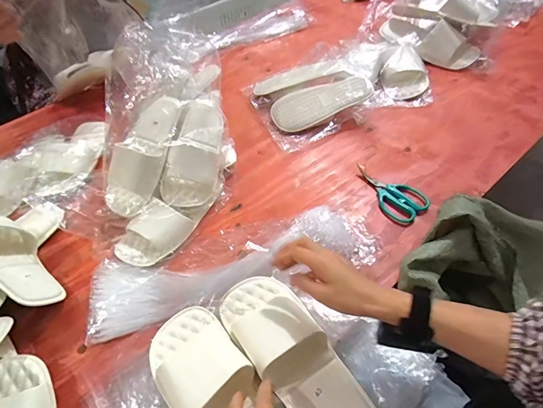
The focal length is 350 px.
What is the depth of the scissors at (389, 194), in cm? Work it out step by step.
Edges: (357, 166), (430, 203)
True span across the view ≈ 15.8 cm
Apparent span = sqrt((430 - 357)^2 + (203 - 166)^2) = 82 px
Depth = focal length * true span / apparent span = 350 * 15.8 / 82 = 67.4 cm
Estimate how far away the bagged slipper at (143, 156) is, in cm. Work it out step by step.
Edges: (164, 96), (125, 217)
True span across the view ≈ 23.0 cm
Apparent span = sqrt((164 - 125)^2 + (217 - 96)^2) = 127 px
Depth = focal length * true span / apparent span = 350 * 23.0 / 127 = 63.4 cm
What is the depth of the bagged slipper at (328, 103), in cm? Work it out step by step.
Edges: (271, 120), (373, 86)
True span across the view ≈ 24.5 cm
Apparent span = sqrt((373 - 271)^2 + (120 - 86)^2) = 108 px
Depth = focal length * true span / apparent span = 350 * 24.5 / 108 = 79.4 cm
